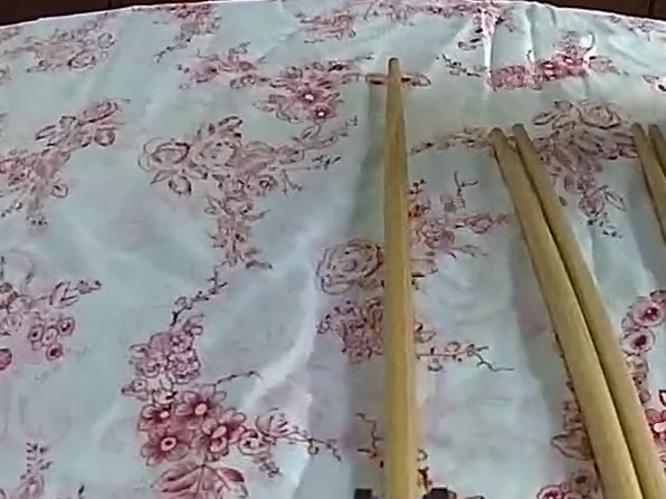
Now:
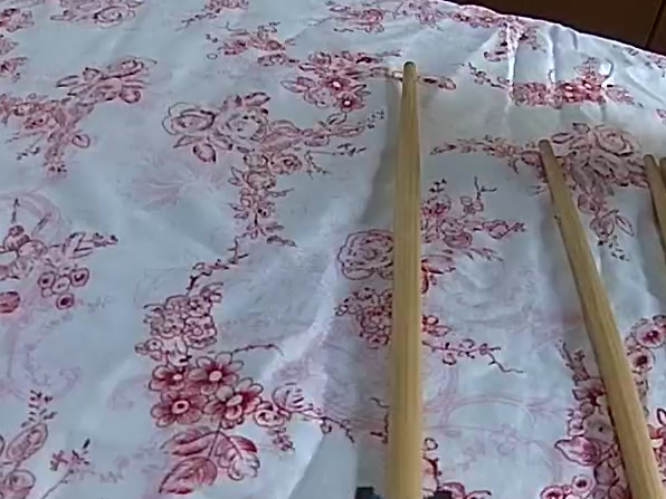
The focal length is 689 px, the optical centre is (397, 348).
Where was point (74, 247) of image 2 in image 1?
[60, 297]
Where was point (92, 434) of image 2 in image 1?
[86, 479]
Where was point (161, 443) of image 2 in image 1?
[151, 482]
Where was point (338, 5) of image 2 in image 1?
[307, 15]
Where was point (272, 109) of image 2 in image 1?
[244, 132]
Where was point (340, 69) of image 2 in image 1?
[312, 81]
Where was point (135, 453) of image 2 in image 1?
[128, 494]
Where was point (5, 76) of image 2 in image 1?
out of view
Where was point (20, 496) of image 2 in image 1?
out of view
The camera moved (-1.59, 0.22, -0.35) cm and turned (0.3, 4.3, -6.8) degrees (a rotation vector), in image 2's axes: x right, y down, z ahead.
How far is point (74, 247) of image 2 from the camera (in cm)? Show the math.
Match in image 1: (60, 297)
Lens distortion: too large to triangulate
Estimated depth ~ 16.5 cm
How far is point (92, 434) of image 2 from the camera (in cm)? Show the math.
Match in image 1: (86, 479)
Lens distortion: too large to triangulate
Estimated depth ~ 13.3 cm
